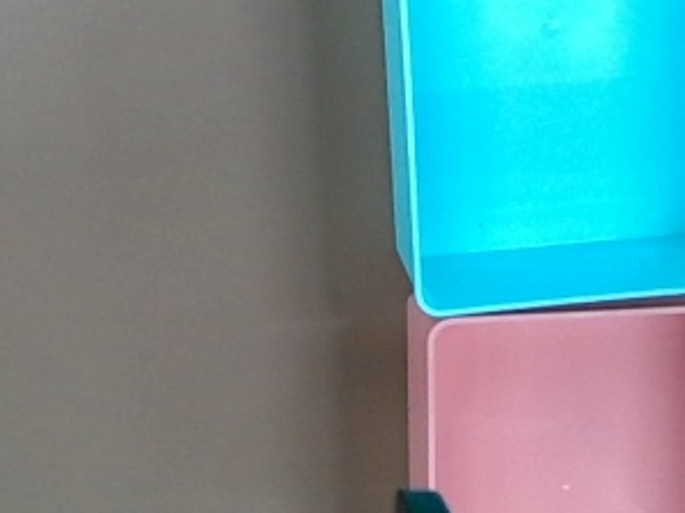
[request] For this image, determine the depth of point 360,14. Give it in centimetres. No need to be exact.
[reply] 59
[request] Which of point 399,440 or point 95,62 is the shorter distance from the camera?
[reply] point 95,62
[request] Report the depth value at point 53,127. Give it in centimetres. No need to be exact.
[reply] 58
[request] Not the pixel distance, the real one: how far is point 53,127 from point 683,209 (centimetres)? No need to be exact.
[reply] 44
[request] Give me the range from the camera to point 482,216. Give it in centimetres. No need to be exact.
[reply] 63
